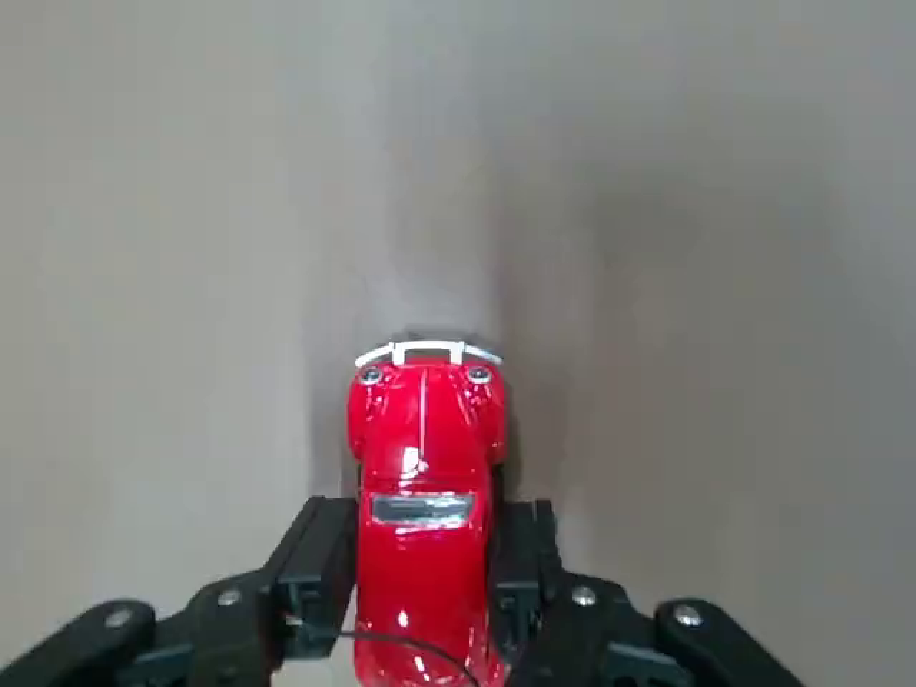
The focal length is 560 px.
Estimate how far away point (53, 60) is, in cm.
17.7
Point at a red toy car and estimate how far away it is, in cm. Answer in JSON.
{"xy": [427, 400], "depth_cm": 13.7}
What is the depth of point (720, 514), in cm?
17.0
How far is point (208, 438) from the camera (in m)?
0.183
